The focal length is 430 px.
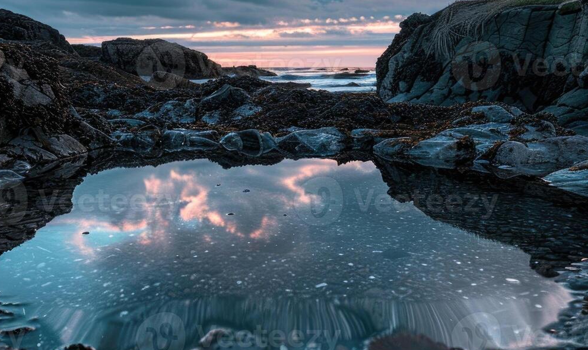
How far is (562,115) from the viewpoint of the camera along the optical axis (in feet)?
62.5

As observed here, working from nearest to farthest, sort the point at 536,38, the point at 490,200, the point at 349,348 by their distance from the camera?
the point at 349,348, the point at 490,200, the point at 536,38

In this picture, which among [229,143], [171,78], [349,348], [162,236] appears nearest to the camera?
[349,348]

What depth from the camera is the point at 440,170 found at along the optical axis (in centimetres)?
1237

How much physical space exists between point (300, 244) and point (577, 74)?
17730 mm

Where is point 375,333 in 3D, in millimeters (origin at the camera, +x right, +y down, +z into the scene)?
(785, 1553, 4121)

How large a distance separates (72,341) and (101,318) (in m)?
0.43

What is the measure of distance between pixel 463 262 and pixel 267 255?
2.64m

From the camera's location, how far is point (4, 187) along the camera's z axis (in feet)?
31.3

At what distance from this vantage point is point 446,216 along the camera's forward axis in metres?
8.06

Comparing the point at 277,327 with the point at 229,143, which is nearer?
the point at 277,327

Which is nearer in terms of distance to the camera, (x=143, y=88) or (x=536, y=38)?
(x=536, y=38)

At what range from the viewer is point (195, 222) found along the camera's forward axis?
287 inches

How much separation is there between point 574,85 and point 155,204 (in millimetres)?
18563

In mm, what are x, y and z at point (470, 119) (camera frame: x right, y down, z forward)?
(6261, -1914, 16435)

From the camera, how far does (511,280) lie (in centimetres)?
537

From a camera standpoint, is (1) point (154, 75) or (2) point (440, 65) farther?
(1) point (154, 75)

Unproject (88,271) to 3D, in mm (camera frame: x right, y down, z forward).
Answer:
(-2687, 1255, 5255)

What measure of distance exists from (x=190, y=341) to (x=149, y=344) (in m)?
0.38

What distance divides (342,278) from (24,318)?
11.8ft

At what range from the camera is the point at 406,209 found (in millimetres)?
8503

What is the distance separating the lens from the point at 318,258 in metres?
5.87

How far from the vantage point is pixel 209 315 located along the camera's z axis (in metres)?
4.33
